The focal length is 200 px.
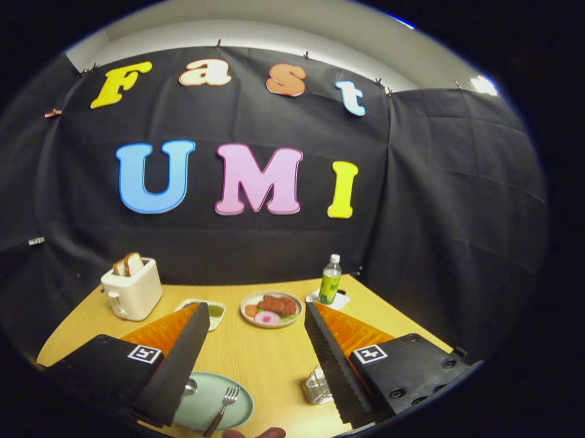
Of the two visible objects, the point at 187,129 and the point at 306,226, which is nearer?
the point at 187,129

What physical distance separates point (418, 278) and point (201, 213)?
113.5 centimetres

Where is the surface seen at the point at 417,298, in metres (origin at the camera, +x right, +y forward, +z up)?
(0.720, 0.864, -0.481)

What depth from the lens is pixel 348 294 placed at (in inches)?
28.94

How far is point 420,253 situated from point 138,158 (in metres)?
1.397

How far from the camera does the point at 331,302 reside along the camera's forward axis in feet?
2.105

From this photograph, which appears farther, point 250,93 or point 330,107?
point 330,107

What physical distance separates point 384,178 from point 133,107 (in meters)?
1.303

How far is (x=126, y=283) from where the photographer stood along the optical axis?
37.6 centimetres

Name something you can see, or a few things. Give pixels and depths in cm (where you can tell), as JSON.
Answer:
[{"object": "white toaster", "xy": [133, 291], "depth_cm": 38.8}, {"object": "pale green plate", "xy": [208, 389]}, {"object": "green bottle", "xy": [330, 280], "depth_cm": 61.8}, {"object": "wire cutlery holder", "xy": [317, 386]}]

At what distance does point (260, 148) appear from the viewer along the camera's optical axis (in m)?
0.738

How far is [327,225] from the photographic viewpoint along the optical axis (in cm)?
94.5

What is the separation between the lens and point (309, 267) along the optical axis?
0.958 metres

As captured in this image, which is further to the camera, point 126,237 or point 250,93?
point 250,93

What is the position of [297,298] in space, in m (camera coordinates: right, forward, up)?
(0.026, 0.701, -0.342)

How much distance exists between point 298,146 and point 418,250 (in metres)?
0.859

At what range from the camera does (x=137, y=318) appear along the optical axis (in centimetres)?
39.2

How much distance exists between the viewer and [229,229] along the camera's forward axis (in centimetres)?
75.9
